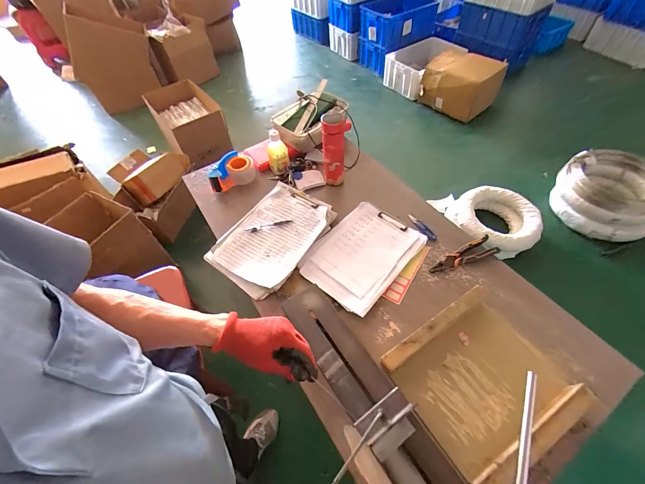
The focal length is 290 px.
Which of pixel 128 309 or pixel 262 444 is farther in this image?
pixel 262 444

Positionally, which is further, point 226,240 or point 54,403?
point 226,240

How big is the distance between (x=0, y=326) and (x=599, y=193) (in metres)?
1.881

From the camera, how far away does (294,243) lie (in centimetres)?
80.3

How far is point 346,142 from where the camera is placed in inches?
41.40

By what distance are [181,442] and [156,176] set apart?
1.568m

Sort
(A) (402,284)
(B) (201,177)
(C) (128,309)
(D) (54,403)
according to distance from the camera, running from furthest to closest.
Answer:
(B) (201,177) > (A) (402,284) > (C) (128,309) > (D) (54,403)

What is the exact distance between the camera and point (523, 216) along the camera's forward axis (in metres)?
1.406

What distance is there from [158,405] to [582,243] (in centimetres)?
186.4

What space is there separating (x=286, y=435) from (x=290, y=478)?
0.133 m

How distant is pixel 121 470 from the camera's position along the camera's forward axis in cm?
21.4

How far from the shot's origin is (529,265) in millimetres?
1584

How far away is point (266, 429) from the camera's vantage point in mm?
1076

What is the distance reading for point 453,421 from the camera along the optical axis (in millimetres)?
556

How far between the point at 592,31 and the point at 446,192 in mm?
1317

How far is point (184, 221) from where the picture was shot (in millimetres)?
1622

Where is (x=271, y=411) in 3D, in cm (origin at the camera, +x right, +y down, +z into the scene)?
(-19.8, 65.4, 112.8)

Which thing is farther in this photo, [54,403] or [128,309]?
[128,309]

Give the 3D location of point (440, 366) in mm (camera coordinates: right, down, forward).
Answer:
(246, 261, 612)

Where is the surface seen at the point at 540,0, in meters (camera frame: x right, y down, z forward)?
(1.198, -1.330, 1.611)

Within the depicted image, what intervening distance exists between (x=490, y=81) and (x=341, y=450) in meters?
1.986

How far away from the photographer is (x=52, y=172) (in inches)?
55.83

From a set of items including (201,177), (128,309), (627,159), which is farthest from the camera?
(627,159)
